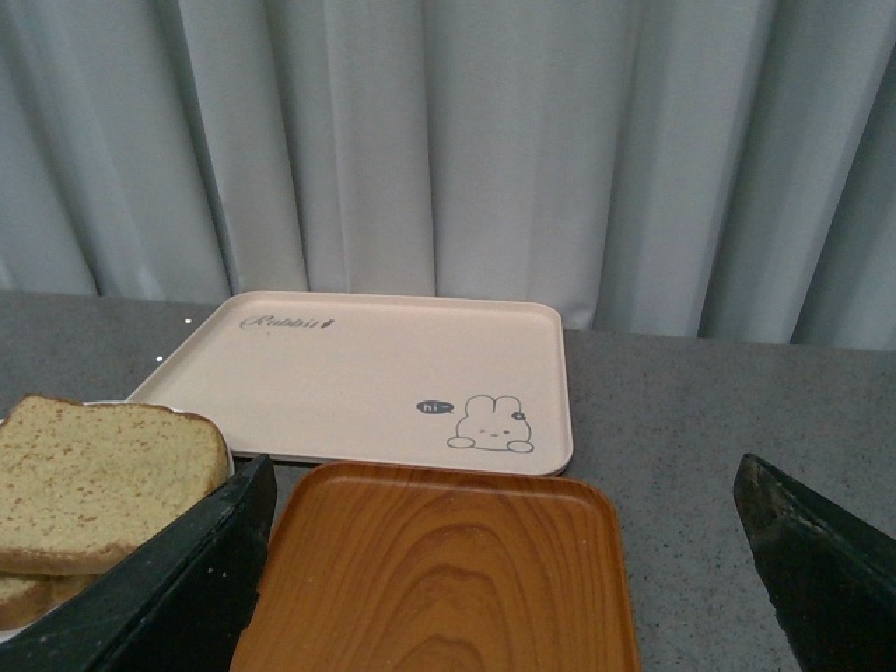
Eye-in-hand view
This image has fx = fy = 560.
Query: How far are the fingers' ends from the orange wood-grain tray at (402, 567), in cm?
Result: 27.8cm
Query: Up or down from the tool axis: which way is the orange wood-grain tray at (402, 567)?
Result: down
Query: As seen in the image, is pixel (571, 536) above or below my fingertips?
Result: below
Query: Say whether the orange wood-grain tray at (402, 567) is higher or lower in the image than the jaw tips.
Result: lower
